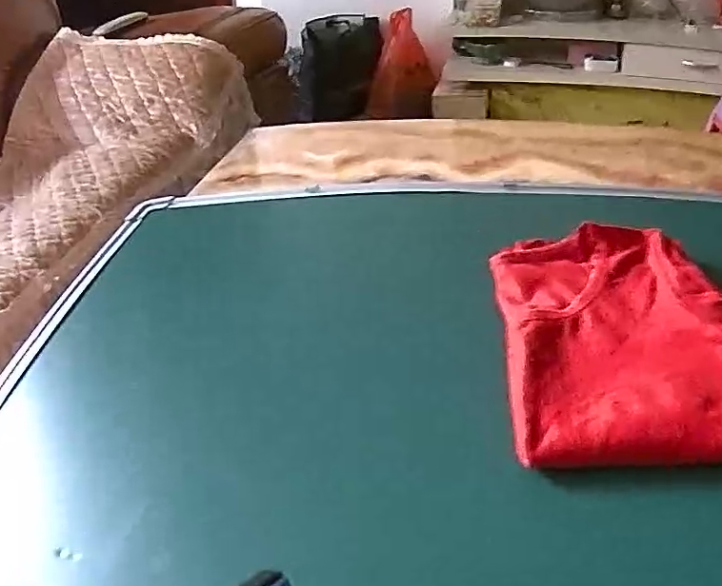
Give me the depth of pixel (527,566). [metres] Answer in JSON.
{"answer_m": 0.356}
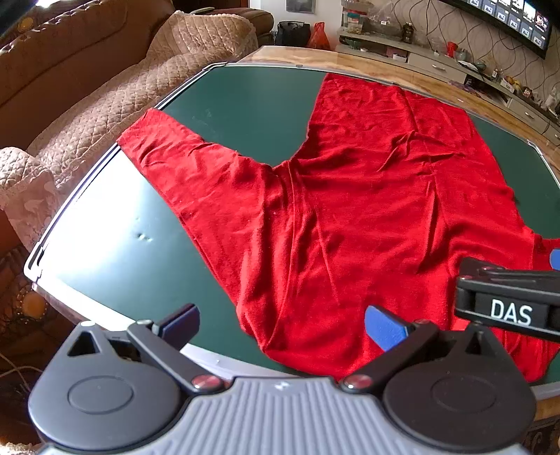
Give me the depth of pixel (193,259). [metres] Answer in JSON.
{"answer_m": 0.212}
